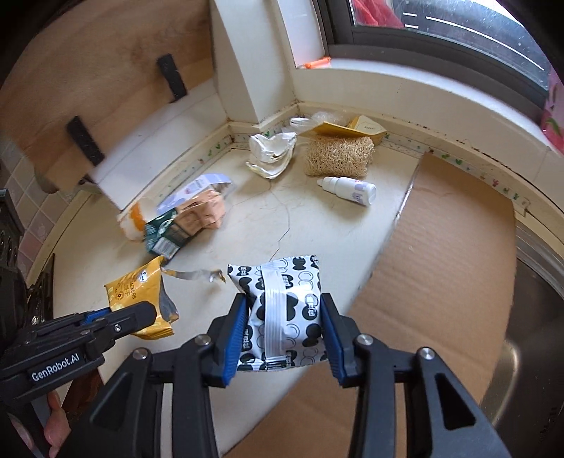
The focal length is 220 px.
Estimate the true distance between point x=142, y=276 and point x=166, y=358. 10.0cm
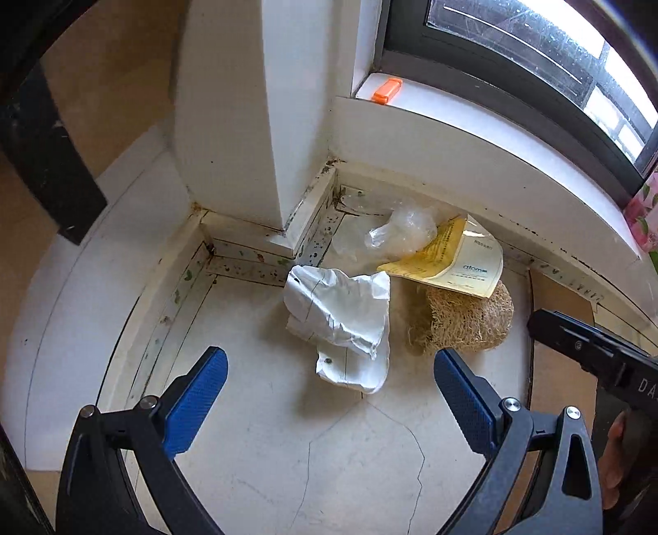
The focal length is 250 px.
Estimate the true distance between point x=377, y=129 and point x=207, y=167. 14.3cm
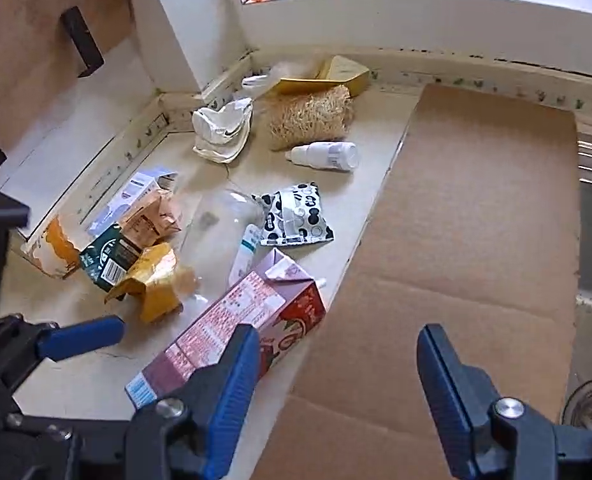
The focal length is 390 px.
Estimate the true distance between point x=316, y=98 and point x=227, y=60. 17.8cm
